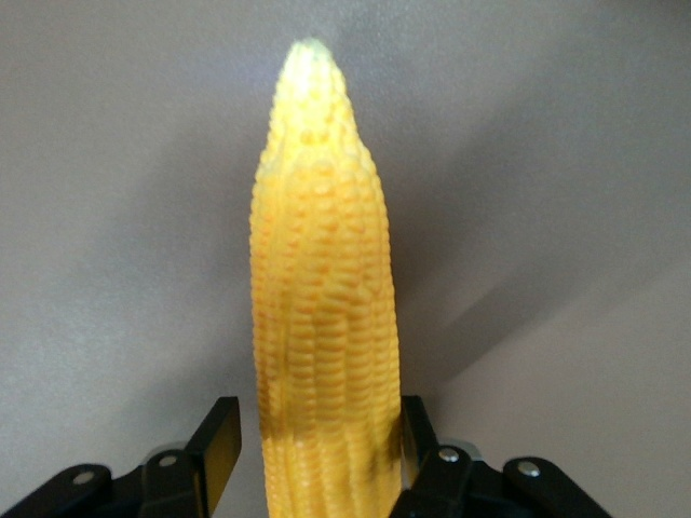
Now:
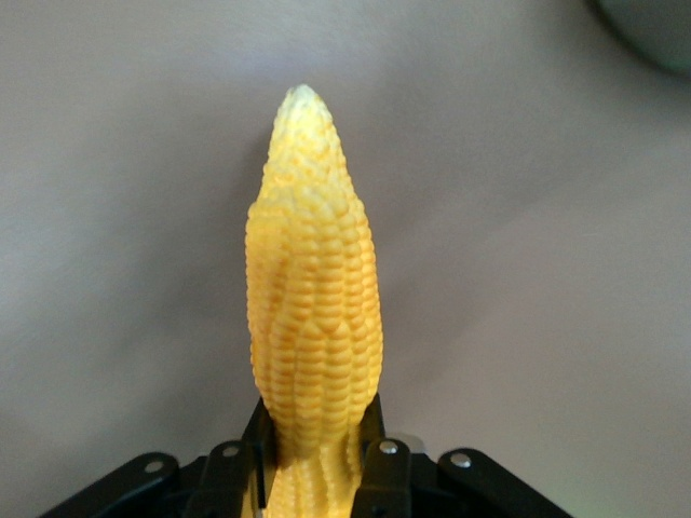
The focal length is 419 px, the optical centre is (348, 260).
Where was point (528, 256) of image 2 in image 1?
[594, 276]
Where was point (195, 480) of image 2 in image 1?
on the gripper
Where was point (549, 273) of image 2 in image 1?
[632, 299]
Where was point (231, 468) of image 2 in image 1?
on the gripper
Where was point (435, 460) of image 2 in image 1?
on the gripper
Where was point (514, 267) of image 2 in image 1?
[575, 294]
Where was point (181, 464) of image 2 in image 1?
on the gripper
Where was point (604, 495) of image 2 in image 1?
out of view
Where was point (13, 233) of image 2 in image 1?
out of view
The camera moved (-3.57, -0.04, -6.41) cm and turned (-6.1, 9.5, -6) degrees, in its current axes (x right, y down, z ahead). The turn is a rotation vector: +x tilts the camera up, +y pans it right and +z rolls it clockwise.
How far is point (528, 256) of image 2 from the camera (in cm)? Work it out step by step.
Match in image 1: (594, 276)
Lens distortion: small
Corrected for the turn = (594, 276) rotated by (6.1, -9.5, 6) degrees = (507, 252)
Parallax in x = 507 - 528 = -21 px
Pixels from centre = 507 - 348 = 159 px
Depth = (focal length * move right - pixels from centre * move ahead) / parallax = (419 * (-3.57) - 159 * (-6.41)) / (-21) = (-1495.83 - (-1019.19)) / (-21) = -476.64 / (-21) = 22.7 cm
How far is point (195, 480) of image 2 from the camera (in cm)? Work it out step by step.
Match in image 1: it moves with the camera, so can't triangulate
Depth by eye ≈ 11.0 cm
